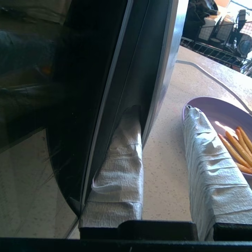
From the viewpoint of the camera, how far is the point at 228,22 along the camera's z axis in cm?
105.6

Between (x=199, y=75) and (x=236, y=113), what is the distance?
0.168 metres

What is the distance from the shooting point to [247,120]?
452 millimetres

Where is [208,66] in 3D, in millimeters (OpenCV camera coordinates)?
(244, -176, 651)

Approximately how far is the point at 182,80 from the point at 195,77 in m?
0.056

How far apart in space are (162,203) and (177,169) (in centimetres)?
6.5

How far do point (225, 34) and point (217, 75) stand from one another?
0.582 metres

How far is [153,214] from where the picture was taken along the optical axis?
271mm

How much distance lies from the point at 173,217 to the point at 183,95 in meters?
0.285

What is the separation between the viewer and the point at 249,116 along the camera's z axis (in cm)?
45.2

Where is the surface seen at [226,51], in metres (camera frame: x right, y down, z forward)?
(0.495, -0.368, 1.075)

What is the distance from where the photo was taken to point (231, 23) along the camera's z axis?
1.049 m

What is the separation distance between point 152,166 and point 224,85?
0.342 metres

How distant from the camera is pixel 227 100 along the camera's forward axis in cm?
53.1

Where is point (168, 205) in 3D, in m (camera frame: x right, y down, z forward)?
(0.054, 0.101, 0.283)

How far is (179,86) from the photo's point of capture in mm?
510

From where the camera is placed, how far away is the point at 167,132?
1.257 ft

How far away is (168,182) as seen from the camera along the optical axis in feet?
1.017
